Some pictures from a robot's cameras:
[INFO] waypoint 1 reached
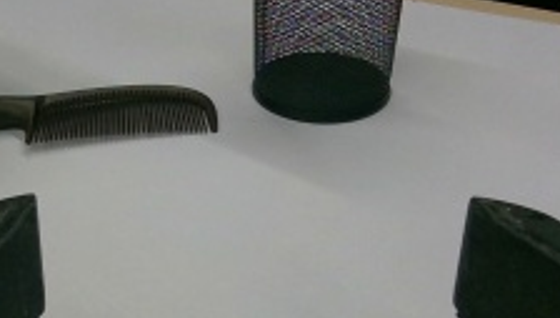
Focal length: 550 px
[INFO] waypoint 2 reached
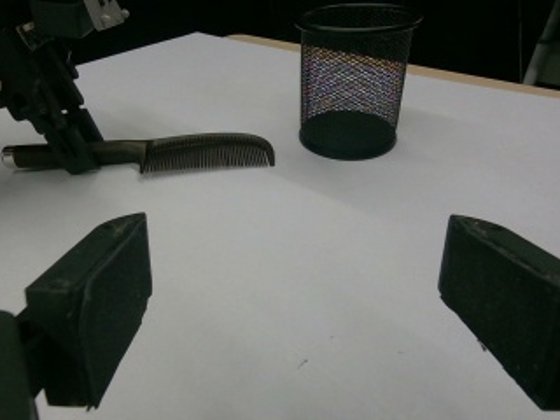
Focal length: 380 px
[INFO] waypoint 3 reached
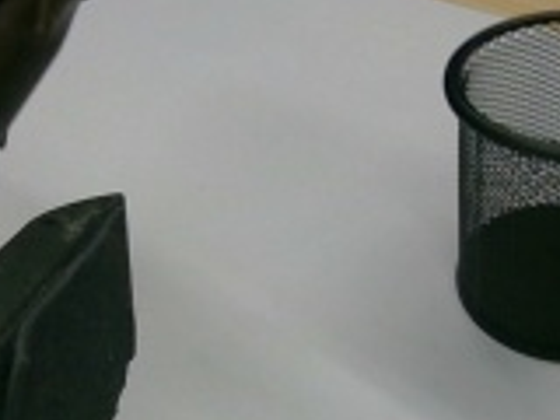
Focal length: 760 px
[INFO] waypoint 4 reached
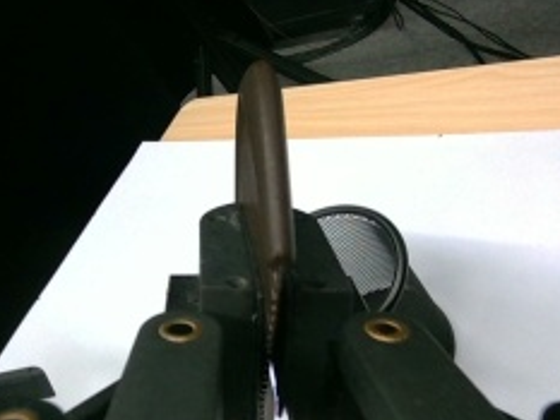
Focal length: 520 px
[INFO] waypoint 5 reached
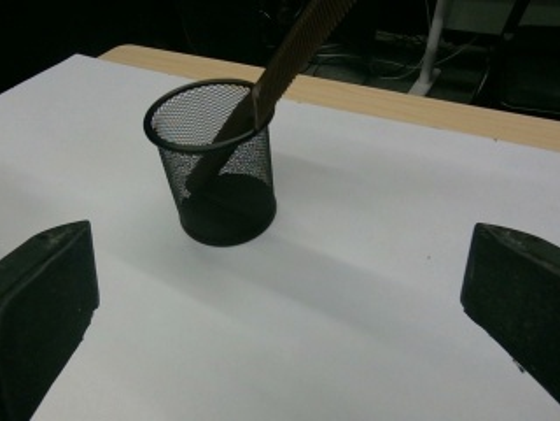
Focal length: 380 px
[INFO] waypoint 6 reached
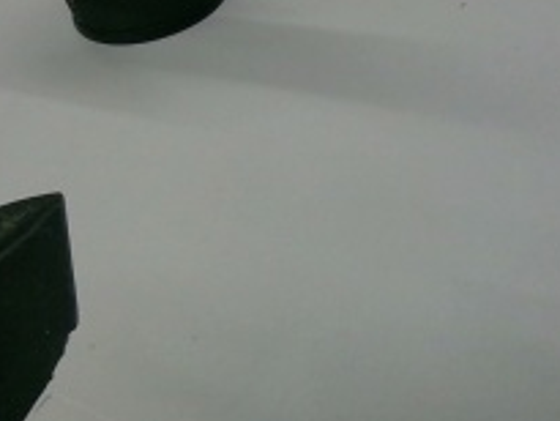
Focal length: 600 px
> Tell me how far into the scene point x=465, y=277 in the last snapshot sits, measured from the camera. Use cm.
17.0 centimetres from the camera.
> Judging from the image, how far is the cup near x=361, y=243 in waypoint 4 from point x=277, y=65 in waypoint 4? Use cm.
That's roughly 135.7 centimetres.
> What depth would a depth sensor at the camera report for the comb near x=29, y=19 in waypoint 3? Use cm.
Estimated at 18.9 centimetres.
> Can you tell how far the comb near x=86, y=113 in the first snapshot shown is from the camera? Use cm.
The depth is 30.1 centimetres.
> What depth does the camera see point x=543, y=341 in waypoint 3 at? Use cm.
About 26.9 centimetres.
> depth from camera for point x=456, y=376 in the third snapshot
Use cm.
It's roughly 27.5 centimetres from the lens.
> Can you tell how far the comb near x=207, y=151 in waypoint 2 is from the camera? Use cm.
The depth is 31.0 centimetres.
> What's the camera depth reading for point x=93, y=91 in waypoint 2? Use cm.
44.5 centimetres, roughly.
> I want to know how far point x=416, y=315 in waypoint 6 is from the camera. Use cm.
I'd estimate 16.5 centimetres.
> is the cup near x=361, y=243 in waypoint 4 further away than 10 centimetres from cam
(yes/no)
yes
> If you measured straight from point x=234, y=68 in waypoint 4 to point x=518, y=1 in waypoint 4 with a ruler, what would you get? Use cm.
Close to 79.7 centimetres.
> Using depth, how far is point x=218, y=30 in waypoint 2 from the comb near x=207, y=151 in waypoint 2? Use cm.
The distance is about 145.9 centimetres.
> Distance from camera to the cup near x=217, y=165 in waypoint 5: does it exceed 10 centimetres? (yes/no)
yes
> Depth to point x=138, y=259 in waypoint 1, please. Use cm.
Somewhere near 21.9 centimetres.
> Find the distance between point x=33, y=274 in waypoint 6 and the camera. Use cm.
Estimated at 7.8 centimetres.
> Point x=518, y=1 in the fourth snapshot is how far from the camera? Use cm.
Approximately 146.9 centimetres.
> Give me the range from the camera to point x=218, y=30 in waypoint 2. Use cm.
That's 157.3 centimetres.
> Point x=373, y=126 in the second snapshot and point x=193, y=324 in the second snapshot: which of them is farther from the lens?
Point x=373, y=126 in the second snapshot is farther.
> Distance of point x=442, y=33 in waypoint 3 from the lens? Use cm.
46.8 centimetres from the camera.
